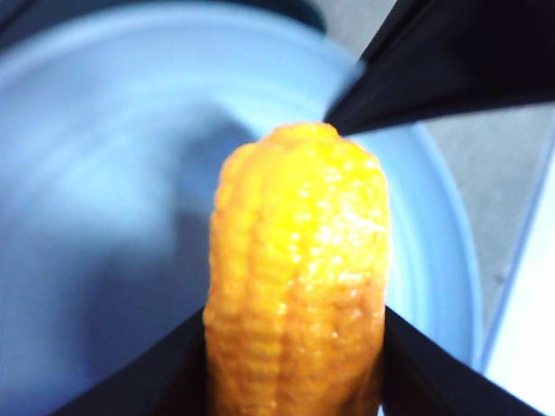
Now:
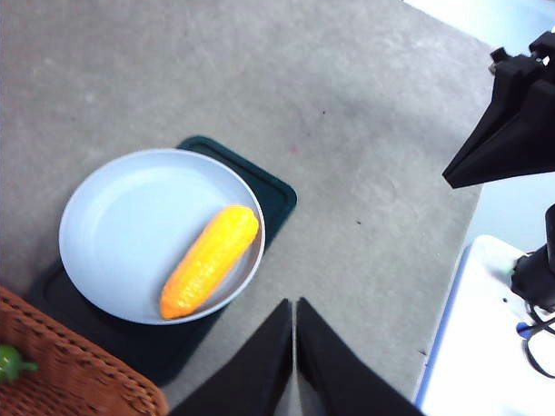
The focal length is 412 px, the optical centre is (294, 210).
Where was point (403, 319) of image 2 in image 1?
[476, 230]
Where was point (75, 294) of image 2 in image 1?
out of view
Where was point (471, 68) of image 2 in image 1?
out of view
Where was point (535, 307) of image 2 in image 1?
out of view
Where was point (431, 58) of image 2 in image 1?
out of view
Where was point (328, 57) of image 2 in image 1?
out of view
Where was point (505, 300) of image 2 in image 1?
out of view
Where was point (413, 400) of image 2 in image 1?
[484, 345]
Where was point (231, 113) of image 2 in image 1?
out of view
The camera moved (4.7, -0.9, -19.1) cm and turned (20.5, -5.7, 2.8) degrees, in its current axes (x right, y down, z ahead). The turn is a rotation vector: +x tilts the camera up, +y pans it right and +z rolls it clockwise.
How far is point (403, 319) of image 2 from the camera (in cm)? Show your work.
Same point in image 1: (476, 230)
Lens distortion: small
With the camera's turn undone = (476, 230) rotated by (-20.5, 5.7, -2.8) degrees = (551, 381)
Parallax in x = 551 − 403 = 148 px
Pixels from centre = 551 − 294 = 257 px
Depth = (focal length × move right − pixels from centre × move ahead) ÷ parallax = (412 × 4.7 − 257 × (-19.1)) ÷ 148 = (1936.4 − (-4908.7)) ÷ 148 = 6845.1 ÷ 148 = 46.3 cm
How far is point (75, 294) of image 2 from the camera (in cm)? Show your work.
Same point in image 1: out of view, so can't triangulate
Depth ≈ 40.6 cm
